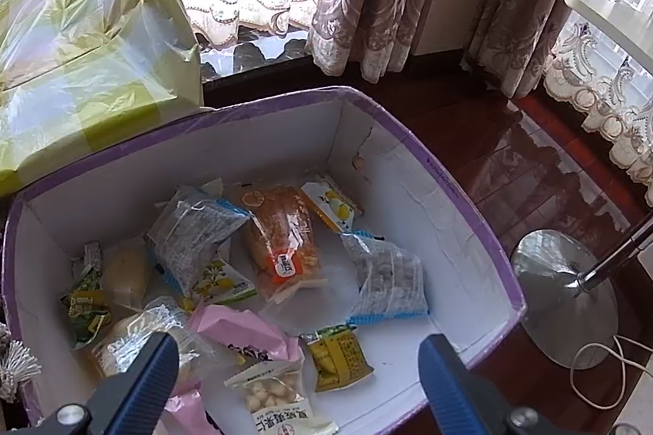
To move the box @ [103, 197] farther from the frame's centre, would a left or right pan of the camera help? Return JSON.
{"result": "right"}
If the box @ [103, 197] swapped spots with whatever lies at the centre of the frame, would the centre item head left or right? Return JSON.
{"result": "left"}
